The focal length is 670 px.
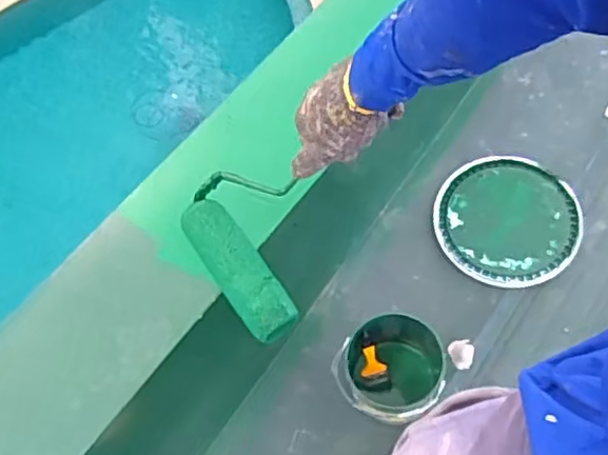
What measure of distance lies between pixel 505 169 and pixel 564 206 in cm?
15.4

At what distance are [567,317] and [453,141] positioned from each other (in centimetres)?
47.8

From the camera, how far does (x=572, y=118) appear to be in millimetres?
1598

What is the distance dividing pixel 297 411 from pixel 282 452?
0.090 m

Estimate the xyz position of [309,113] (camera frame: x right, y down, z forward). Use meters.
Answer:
(0.006, -0.113, 0.683)

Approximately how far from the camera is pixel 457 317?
1438 millimetres

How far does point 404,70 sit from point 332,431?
962mm

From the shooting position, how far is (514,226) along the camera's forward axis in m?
1.468

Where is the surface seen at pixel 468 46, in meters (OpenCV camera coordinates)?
(0.122, -0.133, 0.508)

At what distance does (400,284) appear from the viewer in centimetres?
145.7

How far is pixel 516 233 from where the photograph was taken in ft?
4.794

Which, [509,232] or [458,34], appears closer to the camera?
[458,34]

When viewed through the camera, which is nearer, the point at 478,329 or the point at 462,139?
the point at 478,329

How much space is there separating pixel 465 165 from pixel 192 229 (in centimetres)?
92.8

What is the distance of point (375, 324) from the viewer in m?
1.218

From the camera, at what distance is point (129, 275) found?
3.215 ft

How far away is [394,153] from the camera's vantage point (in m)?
1.549

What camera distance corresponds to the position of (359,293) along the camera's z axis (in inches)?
56.94

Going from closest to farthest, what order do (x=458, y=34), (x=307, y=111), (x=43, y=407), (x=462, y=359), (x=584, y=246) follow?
1. (x=458, y=34)
2. (x=307, y=111)
3. (x=43, y=407)
4. (x=462, y=359)
5. (x=584, y=246)

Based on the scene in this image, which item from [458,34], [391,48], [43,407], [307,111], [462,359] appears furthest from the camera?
[462,359]

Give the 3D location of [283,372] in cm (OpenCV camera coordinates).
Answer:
(-4.2, 30.5, 139.2)

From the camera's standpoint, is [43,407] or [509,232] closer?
[43,407]

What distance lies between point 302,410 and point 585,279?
690 millimetres
